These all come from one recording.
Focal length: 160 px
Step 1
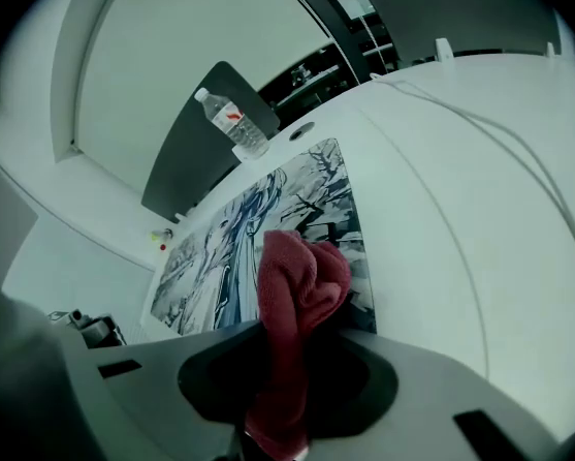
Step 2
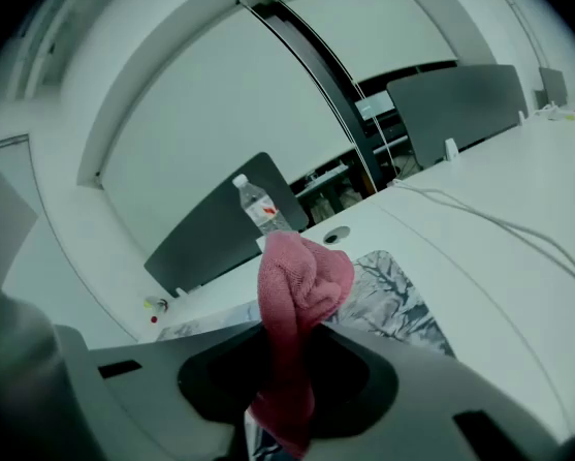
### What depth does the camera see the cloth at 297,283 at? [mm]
about 91 millimeters

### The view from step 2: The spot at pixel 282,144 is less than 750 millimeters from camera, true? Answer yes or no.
yes

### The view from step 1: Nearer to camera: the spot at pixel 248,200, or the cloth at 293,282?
the cloth at 293,282

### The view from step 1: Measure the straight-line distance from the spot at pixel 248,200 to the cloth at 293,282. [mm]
about 242 millimeters

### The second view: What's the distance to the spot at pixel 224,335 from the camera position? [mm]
about 69 millimeters

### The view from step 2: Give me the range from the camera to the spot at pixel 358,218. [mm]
about 348 millimeters

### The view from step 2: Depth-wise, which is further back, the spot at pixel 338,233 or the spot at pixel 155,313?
the spot at pixel 155,313

